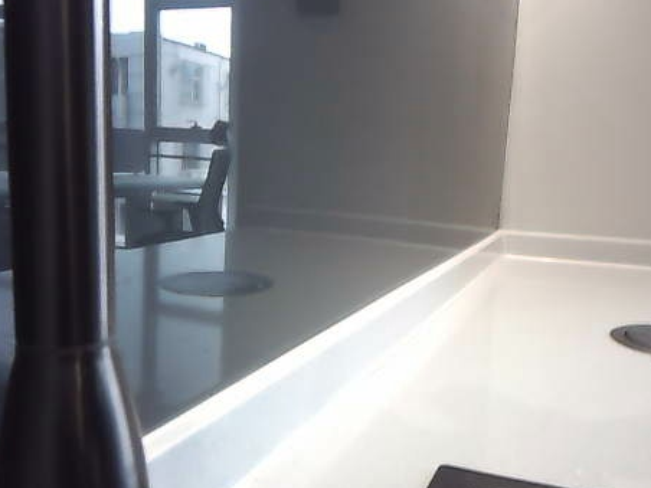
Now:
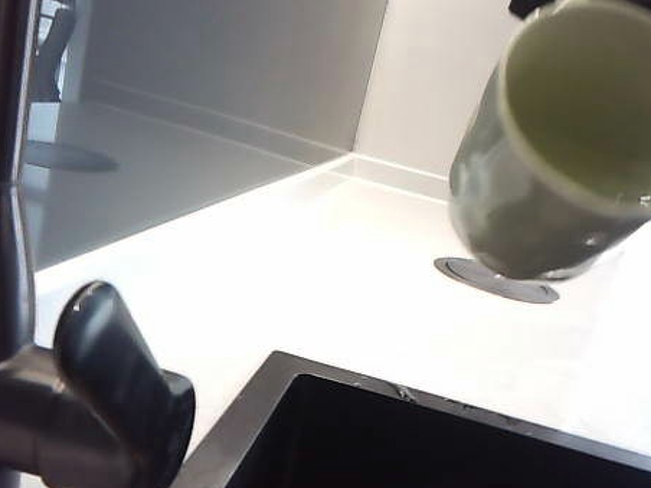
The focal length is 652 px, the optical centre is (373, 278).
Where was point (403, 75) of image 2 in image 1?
[542, 141]
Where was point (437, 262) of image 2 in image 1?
[614, 333]
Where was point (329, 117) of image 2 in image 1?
[470, 198]
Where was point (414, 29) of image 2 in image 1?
[545, 94]
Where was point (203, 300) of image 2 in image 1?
[361, 412]
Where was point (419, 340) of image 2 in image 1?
[611, 432]
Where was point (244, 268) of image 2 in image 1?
[401, 370]
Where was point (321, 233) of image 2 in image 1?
[479, 319]
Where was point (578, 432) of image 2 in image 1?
out of view
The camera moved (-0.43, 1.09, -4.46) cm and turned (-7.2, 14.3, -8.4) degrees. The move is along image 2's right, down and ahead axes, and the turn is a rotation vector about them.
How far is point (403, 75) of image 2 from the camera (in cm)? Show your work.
In image 1: (542, 141)
Lens distortion: small
With the camera's turn undone = (542, 141) rotated by (7.2, -14.3, 8.4) degrees = (403, 74)
Shift in y = 74 - 75 = -1 px, too small to triangulate
Depth by eye ~ 127.9 cm
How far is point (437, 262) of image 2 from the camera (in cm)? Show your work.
In image 1: (614, 333)
Lens distortion: small
With the camera's turn undone = (614, 333) rotated by (7.2, -14.3, 8.4) degrees = (437, 271)
Shift in y = 271 - 262 = 9 px, too small to triangulate
Depth by eye ~ 86.6 cm
